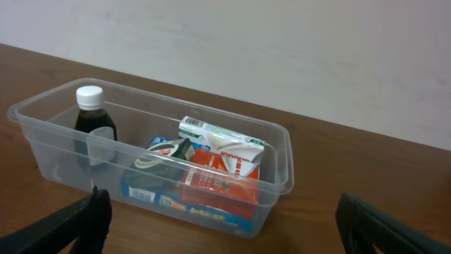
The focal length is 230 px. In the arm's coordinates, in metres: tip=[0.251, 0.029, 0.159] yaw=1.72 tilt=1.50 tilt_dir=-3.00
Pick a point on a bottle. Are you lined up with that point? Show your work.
Bottle: at (94, 123)
Going straight down, the gripper lands: below the image
Gap right in the image ≈ -0.152 m
Gap up in the image ≈ 0.184 m
Image right, in the arm's axes = (cos(yaw), sin(yaw)) = (cos(1.72), sin(1.72)) = (-0.149, 0.989)
Image up, in the arm's axes = (-sin(yaw), cos(yaw)) = (-0.989, -0.149)
Move = gap right × image right + gap up × image up = -0.152 × (-0.149, 0.989) + 0.184 × (-0.989, -0.149) = (-0.159, -0.178) m
New position = tip + move = (0.251, 0.029) + (-0.159, -0.178) = (0.092, -0.149) m
Distance to move = √((-0.159)² + (-0.178)²) = 0.239 m
Lined up (within 0.02 m)? 0.239 ≥ 0.02, so no
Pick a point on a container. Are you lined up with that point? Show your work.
Container: at (148, 113)
Going straight down, the gripper lands: below the image
Gap right in the image ≈ -0.106 m
Gap up in the image ≈ 0.251 m
Image right, in the arm's axes = (cos(yaw), sin(yaw)) = (cos(1.72), sin(1.72)) = (-0.149, 0.989)
Image up, in the arm's axes = (-sin(yaw), cos(yaw)) = (-0.989, -0.149)
Move = gap right × image right + gap up × image up = -0.106 × (-0.149, 0.989) + 0.251 × (-0.989, -0.149) = (-0.232, -0.142) m
New position = tip + move = (0.251, 0.029) + (-0.232, -0.142) = (0.019, -0.113) m
Distance to move = √((-0.232)² + (-0.142)²) = 0.272 m
Lined up (within 0.02 m)? 0.272 ≥ 0.02, so no
